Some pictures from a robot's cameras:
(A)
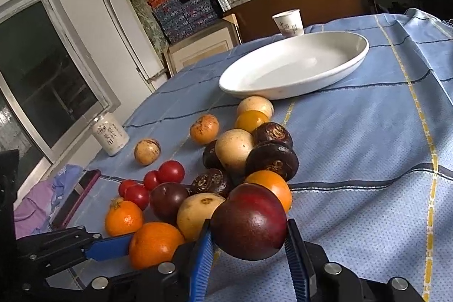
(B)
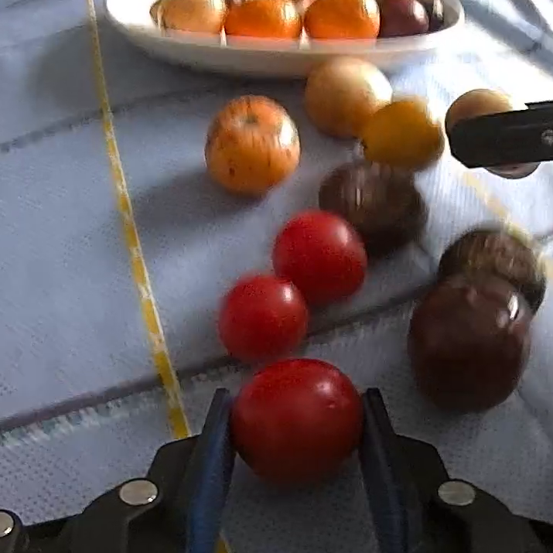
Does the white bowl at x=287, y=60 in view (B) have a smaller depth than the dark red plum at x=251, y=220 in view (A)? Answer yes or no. No
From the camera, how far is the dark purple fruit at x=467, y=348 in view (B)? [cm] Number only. 12.2
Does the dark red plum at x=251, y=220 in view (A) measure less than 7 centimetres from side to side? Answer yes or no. Yes
